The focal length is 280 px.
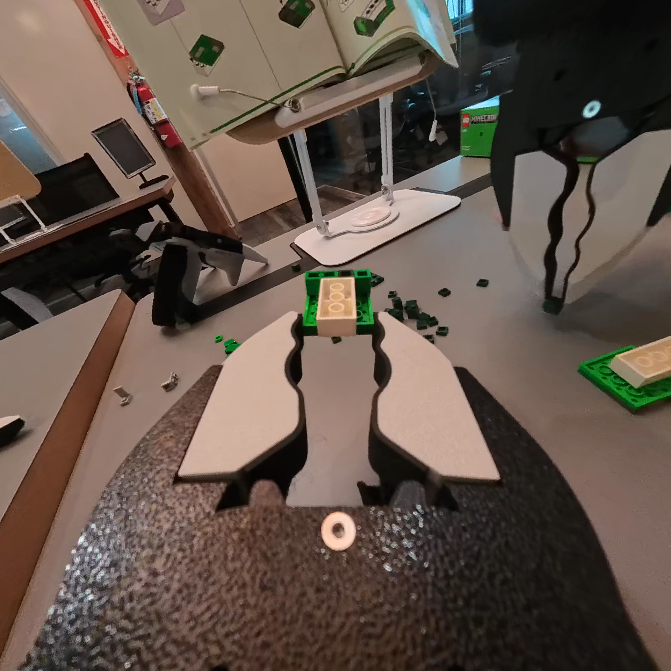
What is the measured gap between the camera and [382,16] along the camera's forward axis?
269mm

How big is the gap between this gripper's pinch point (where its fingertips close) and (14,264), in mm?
1935

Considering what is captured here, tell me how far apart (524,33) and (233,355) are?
0.138 m

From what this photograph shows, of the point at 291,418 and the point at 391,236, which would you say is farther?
the point at 391,236

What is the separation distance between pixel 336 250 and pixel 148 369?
0.899ft

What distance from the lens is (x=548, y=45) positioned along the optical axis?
0.135 metres

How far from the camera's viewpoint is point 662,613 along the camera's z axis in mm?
97

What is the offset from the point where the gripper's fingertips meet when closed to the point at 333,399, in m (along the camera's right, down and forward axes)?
(-0.002, 0.056, 0.063)

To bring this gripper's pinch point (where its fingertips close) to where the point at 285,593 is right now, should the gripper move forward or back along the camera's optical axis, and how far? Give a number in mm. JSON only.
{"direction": "back", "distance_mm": 101}

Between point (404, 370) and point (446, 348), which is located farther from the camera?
point (446, 348)

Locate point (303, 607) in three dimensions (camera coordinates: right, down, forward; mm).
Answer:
(-5, 40, 41)

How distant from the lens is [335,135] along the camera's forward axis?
11.267 feet

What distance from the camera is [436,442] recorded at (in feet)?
0.228

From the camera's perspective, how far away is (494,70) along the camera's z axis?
2750 millimetres

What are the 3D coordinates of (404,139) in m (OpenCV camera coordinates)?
(0.687, -1.942, 2.786)

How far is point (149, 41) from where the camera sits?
0.241 m

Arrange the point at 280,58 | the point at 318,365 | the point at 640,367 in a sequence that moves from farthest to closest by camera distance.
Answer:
the point at 280,58, the point at 318,365, the point at 640,367

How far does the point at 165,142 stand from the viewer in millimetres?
1785

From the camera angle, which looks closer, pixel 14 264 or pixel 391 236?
pixel 391 236

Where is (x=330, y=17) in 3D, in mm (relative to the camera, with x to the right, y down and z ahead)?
(-5, -324, 286)

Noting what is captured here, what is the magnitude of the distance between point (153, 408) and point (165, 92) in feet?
0.940

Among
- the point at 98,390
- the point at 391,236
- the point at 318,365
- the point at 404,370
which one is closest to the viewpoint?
the point at 404,370

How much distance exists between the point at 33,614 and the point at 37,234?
174.3cm

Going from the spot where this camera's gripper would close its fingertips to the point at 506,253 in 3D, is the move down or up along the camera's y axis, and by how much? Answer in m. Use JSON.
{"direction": "up", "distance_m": 0.073}

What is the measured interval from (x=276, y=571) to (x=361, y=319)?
97 mm

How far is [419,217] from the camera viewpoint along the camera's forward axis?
1.300ft

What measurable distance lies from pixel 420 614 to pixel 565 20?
0.147 metres
